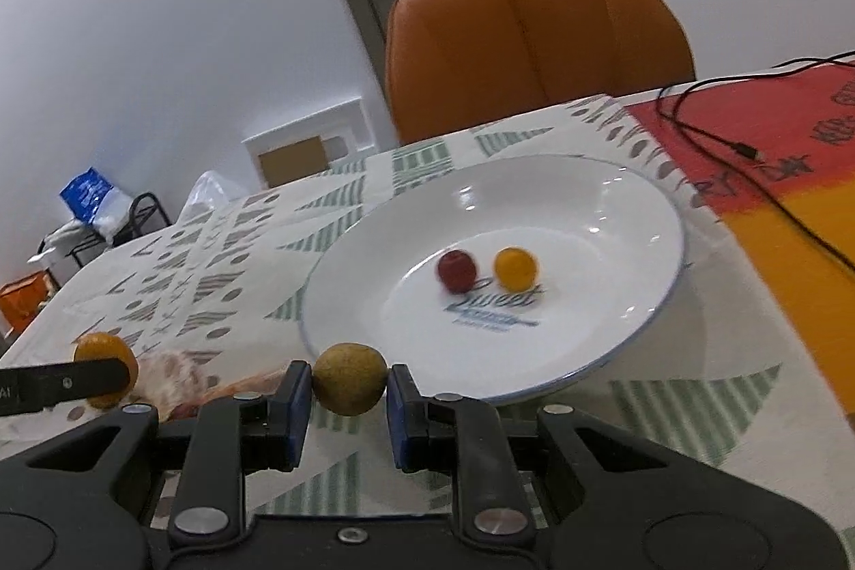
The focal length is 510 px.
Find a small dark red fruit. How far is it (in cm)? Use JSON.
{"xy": [456, 269], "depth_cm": 28.2}
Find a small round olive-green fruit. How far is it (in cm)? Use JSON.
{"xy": [350, 377], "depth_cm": 12.9}
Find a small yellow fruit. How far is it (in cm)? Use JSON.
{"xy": [516, 266], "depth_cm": 26.1}
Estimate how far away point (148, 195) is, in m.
1.914
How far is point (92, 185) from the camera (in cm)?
186.3
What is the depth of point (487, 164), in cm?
33.1
